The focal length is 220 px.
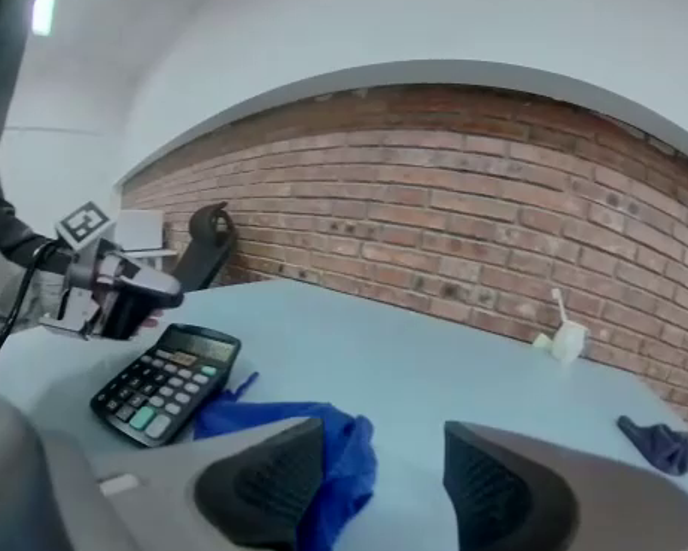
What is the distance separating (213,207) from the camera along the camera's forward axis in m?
0.87

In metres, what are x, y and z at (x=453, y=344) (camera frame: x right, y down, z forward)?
(0.235, 0.147, 0.431)

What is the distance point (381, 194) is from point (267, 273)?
0.55m

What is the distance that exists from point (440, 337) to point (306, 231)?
578 mm

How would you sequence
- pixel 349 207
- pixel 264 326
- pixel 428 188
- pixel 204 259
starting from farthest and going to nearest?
pixel 204 259
pixel 349 207
pixel 428 188
pixel 264 326

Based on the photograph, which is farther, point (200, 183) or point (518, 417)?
point (200, 183)

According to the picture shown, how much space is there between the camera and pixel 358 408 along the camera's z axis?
0.766 feet

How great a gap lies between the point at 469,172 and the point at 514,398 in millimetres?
560

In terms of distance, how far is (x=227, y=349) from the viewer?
0.24 meters

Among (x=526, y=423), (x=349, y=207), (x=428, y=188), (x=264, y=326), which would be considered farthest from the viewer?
(x=349, y=207)

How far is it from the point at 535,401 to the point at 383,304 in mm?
479

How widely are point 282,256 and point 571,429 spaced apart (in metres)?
0.94

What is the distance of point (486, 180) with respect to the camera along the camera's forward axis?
51.5cm

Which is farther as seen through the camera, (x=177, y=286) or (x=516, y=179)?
(x=516, y=179)

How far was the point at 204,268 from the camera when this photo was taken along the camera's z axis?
78.5 cm

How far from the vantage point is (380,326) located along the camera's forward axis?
497 millimetres

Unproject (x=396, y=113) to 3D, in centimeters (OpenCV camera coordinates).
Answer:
(14.6, -50.9, 62.8)

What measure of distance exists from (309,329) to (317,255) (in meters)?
0.40

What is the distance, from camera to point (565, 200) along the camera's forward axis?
41.0 centimetres

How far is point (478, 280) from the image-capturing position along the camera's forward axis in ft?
1.76

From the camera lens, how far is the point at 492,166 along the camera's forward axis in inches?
19.87

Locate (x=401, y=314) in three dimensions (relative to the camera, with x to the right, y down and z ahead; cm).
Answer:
(15.6, 10.7, 59.2)

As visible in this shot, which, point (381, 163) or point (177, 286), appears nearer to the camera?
point (177, 286)
